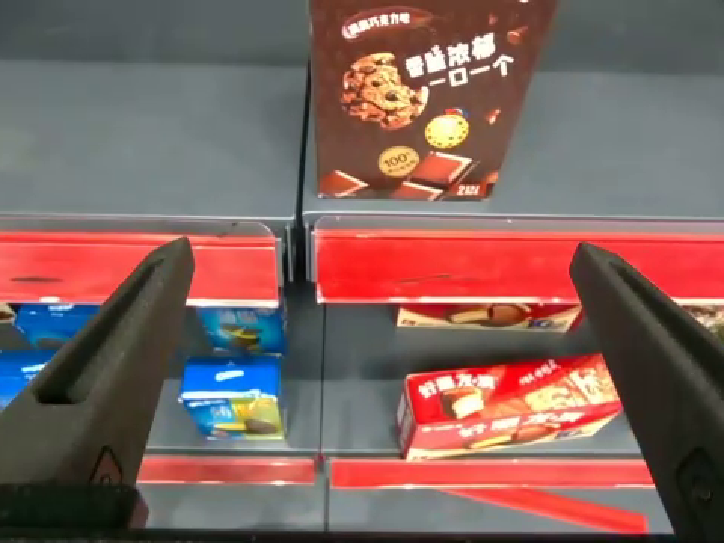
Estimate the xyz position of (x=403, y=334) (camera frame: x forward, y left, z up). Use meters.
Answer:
(0.659, -0.054, -0.084)

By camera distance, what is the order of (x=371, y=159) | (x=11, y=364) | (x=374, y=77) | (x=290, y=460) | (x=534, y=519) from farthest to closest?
(x=534, y=519) → (x=290, y=460) → (x=11, y=364) → (x=371, y=159) → (x=374, y=77)

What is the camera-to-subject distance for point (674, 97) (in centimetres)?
32.2

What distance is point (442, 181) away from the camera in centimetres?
25.0

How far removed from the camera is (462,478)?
0.580 m

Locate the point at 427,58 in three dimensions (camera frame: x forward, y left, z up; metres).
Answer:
(0.196, -0.026, 0.085)

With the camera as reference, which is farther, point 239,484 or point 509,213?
point 239,484

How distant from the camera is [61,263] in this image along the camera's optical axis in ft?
0.829

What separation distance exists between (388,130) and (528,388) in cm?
37.9

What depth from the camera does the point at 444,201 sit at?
0.854 ft

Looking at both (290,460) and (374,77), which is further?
(290,460)

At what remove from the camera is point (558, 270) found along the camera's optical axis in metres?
0.259

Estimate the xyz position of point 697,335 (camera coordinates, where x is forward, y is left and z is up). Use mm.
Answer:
(91, -62, -12)

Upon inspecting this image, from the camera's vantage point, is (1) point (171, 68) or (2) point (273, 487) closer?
(1) point (171, 68)

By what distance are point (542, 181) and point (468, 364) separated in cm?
40.2

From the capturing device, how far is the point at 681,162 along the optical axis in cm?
28.5

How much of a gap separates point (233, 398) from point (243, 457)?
0.121 meters

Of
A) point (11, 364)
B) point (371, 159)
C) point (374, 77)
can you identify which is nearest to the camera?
point (374, 77)

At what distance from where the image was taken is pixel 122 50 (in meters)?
0.346

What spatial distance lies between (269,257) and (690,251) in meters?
0.218

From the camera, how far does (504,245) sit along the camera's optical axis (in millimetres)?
252

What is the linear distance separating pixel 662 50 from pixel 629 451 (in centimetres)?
44.0

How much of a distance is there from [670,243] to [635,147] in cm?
6.9
